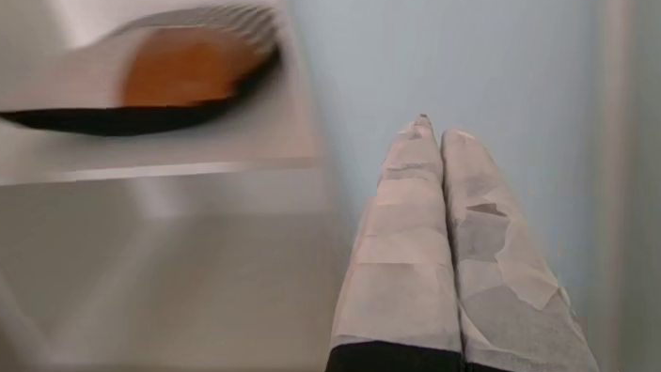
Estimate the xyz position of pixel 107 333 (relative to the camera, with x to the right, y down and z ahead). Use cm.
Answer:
(-42.9, 28.4, 121.5)

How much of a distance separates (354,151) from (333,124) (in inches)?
1.64

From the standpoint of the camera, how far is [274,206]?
4.628ft

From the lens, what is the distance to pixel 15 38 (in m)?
1.162

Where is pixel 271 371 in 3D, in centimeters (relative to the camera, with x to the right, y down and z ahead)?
(-9.9, 31.4, 104.3)

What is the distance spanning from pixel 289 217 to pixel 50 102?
1.997 ft

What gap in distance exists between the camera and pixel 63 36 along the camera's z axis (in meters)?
1.265

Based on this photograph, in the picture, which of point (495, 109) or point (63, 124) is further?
point (63, 124)

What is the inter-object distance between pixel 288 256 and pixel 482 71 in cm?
75.5

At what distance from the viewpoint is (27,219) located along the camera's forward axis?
1.175m

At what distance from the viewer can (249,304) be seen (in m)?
1.190

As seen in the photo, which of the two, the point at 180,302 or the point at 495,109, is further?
the point at 180,302

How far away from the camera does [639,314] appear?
734mm

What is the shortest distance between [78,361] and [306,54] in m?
0.831

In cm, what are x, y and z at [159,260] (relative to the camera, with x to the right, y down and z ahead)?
(-37.3, 16.4, 136.9)

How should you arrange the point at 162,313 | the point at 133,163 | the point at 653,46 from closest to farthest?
1. the point at 653,46
2. the point at 133,163
3. the point at 162,313

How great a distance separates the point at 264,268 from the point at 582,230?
72.5cm

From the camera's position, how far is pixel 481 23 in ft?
1.917

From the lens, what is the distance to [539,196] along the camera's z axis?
682mm

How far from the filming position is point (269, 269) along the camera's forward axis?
125.9 cm

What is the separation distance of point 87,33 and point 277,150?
0.649 metres

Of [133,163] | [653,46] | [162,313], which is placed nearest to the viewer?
[653,46]

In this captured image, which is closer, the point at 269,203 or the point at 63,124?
the point at 63,124
